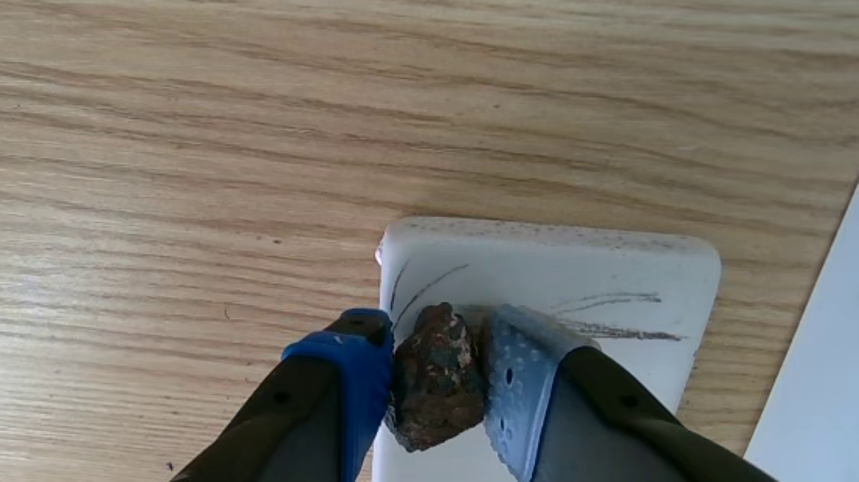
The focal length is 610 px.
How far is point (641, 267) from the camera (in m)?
0.111
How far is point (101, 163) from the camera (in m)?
0.125
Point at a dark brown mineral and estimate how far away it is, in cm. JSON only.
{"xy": [436, 382], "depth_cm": 13.1}
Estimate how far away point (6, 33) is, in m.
0.114
